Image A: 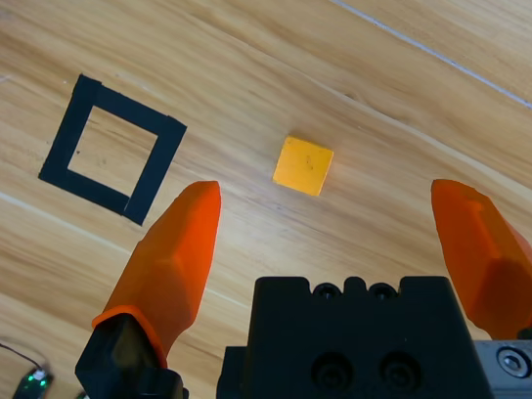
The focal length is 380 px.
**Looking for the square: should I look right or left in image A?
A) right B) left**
B)

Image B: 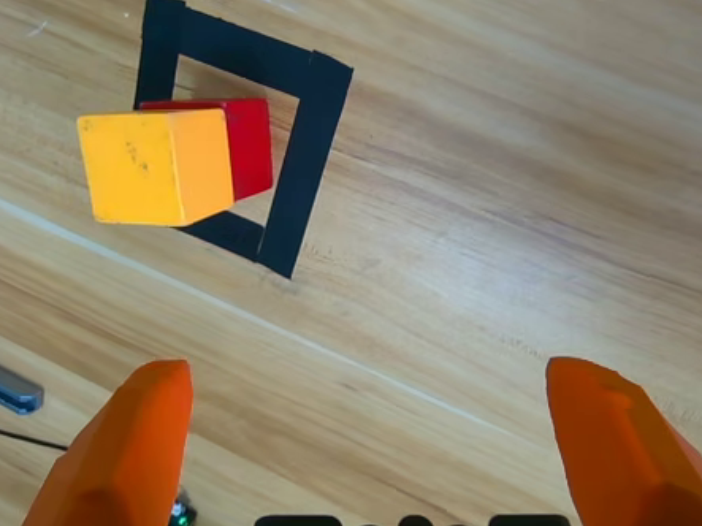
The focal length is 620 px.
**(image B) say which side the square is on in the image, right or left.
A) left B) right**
A)

